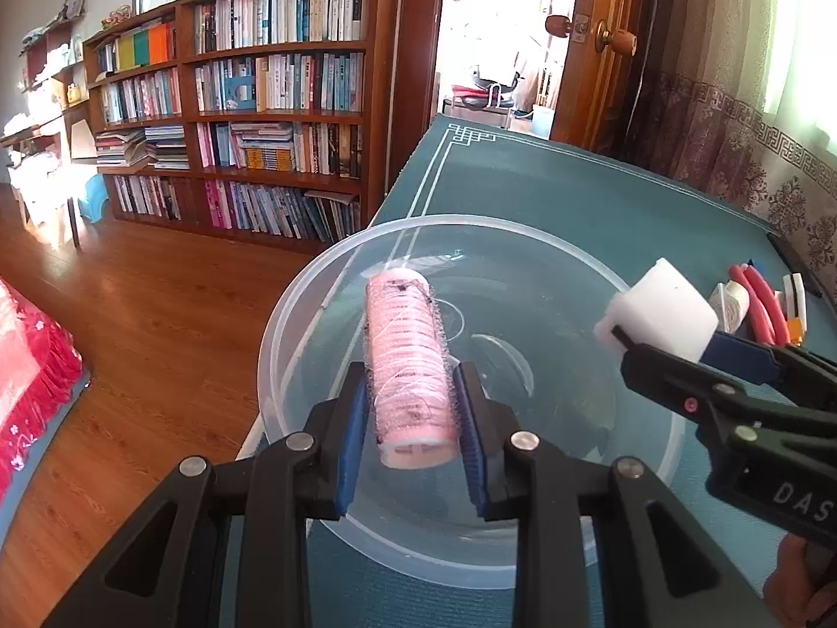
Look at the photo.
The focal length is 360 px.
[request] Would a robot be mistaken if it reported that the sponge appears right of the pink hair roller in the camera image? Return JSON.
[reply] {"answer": "no"}
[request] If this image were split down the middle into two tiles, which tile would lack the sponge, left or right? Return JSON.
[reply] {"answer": "left"}
